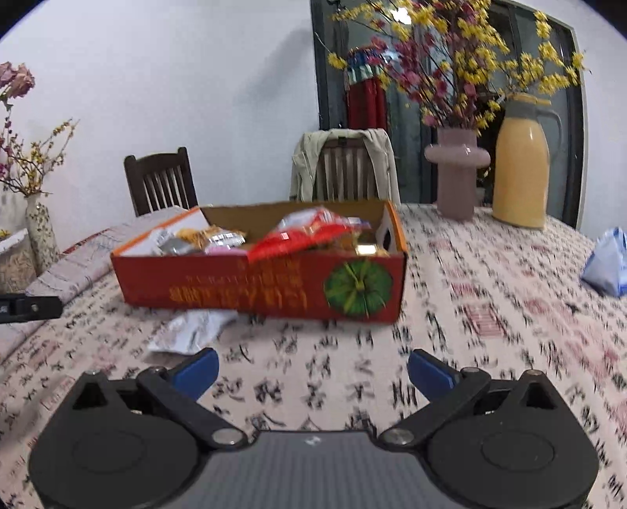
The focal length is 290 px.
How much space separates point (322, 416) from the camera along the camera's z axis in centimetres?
17.6

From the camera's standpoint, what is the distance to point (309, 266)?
0.799 feet

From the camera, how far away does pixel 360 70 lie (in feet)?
3.93

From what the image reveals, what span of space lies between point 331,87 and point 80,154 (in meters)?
1.71

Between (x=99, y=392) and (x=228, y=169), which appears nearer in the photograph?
(x=99, y=392)

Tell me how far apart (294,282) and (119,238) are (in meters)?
0.55

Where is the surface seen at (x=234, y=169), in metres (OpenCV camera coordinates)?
(-0.523, -0.737, 1.756)

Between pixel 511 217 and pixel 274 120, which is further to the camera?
pixel 274 120

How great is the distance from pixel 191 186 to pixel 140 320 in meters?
1.12

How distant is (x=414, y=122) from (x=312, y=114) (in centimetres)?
76.9

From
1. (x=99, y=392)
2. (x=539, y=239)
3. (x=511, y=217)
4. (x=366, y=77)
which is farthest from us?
(x=366, y=77)

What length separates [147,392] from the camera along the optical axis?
0.231 ft

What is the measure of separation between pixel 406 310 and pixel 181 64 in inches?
60.24

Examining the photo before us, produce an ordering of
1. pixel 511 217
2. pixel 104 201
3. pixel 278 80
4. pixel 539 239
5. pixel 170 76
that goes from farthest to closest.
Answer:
pixel 278 80, pixel 170 76, pixel 104 201, pixel 511 217, pixel 539 239

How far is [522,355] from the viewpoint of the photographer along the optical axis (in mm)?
198

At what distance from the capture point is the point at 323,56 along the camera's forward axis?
5.302 feet

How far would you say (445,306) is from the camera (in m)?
0.28

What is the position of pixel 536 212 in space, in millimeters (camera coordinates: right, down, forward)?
(499, -158, 501)

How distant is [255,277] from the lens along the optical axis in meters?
0.26

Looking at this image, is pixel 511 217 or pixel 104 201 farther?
pixel 104 201

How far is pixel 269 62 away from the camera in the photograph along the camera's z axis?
5.019 feet

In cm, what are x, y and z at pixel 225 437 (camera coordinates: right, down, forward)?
(-1.9, 3.4, 5.5)

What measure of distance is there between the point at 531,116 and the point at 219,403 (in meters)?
0.74
